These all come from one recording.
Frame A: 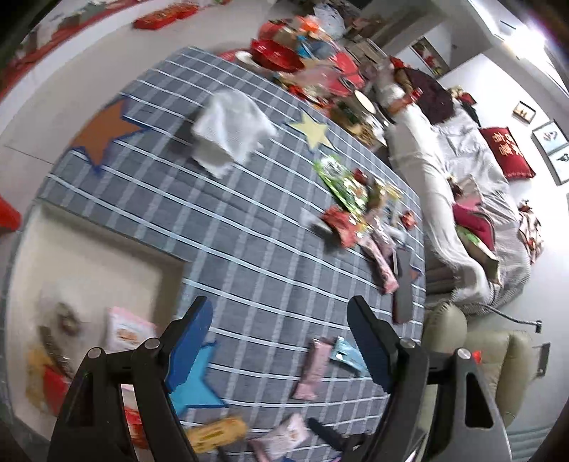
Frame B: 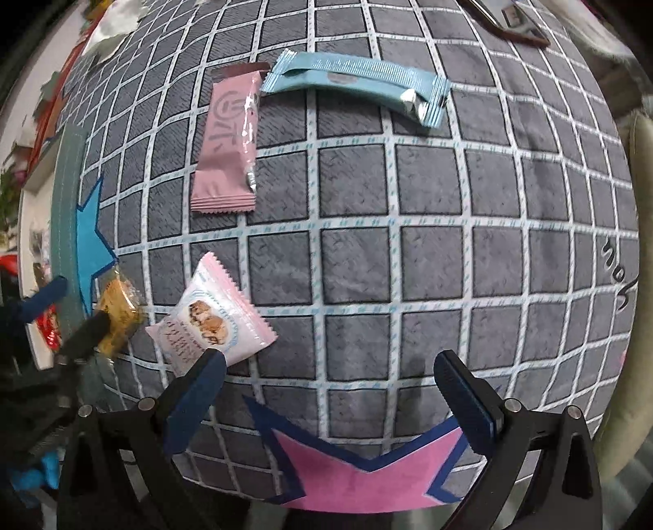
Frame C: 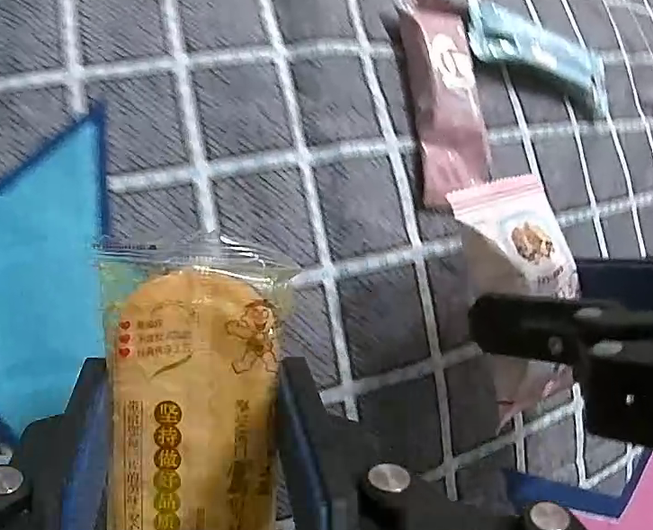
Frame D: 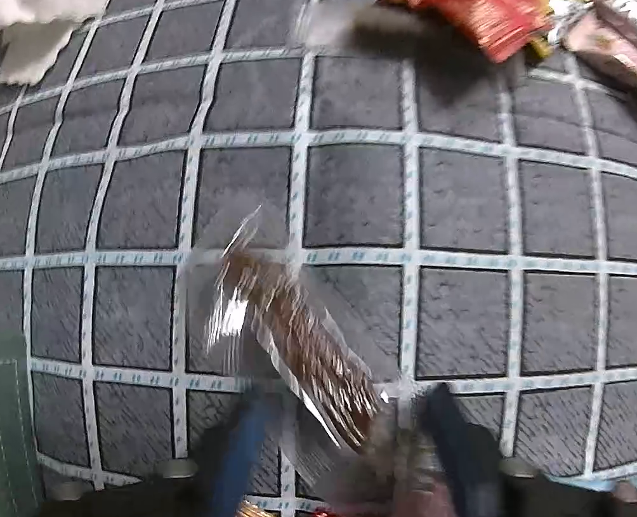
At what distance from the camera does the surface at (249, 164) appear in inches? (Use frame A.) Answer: about 11.9 in
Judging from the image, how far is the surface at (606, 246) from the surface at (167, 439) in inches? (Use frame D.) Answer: about 7.2 in
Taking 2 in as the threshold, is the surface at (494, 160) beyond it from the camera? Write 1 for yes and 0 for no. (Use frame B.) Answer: 1
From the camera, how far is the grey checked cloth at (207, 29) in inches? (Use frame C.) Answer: about 7.6 in
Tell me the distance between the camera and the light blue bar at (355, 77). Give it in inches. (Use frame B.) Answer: about 4.8 in
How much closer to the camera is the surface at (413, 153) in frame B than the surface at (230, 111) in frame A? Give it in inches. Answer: 4.6 in
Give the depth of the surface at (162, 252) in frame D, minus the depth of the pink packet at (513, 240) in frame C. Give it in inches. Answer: -1.8 in
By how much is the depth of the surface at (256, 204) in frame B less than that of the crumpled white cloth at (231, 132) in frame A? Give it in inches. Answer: 4.0 in
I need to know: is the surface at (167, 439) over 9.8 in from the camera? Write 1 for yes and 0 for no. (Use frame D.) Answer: 0
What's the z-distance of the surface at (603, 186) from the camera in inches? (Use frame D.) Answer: about 5.0 in
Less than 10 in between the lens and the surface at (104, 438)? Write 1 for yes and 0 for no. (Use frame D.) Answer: 1
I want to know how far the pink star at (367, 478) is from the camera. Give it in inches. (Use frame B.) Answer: about 6.5 in
